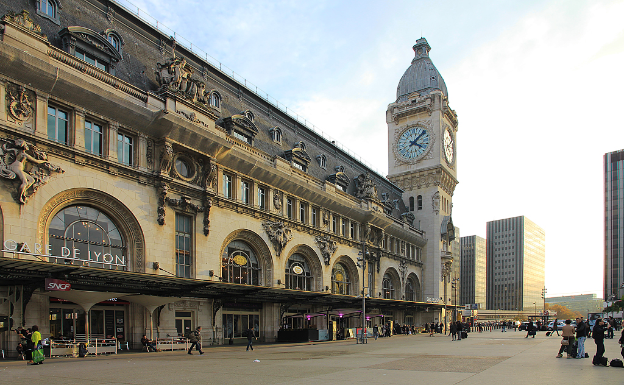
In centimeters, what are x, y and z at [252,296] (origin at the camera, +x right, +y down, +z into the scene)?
(-449, 790, 3919)

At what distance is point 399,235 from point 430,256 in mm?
10859

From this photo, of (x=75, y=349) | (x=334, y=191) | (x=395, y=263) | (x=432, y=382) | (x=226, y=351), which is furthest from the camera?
(x=395, y=263)

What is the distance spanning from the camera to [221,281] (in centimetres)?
3550

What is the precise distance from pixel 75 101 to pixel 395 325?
4735cm

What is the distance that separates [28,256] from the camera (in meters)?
26.3

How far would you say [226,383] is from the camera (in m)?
14.3

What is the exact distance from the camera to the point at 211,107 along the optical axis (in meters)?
38.5

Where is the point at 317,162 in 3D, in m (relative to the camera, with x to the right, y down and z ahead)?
(0.64, -3.24, 56.91)

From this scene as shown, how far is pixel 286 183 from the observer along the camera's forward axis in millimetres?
46344

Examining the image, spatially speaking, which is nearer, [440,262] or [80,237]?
[80,237]

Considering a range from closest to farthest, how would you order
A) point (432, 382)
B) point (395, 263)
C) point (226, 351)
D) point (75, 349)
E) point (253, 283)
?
point (432, 382) → point (75, 349) → point (226, 351) → point (253, 283) → point (395, 263)

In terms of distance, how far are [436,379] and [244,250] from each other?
28.7 m

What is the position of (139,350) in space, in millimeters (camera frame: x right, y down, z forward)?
(-10355, 9512, 31188)

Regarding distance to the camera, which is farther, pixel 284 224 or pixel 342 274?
pixel 342 274

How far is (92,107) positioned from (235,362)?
59.2 ft

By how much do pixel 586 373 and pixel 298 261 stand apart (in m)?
34.1

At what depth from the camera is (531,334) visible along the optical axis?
4725 cm

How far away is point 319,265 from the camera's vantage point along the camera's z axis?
5094cm

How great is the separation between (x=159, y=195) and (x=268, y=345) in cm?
1277

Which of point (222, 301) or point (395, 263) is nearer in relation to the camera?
point (222, 301)

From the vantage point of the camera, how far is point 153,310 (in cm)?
3219

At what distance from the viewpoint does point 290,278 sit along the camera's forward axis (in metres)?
47.6
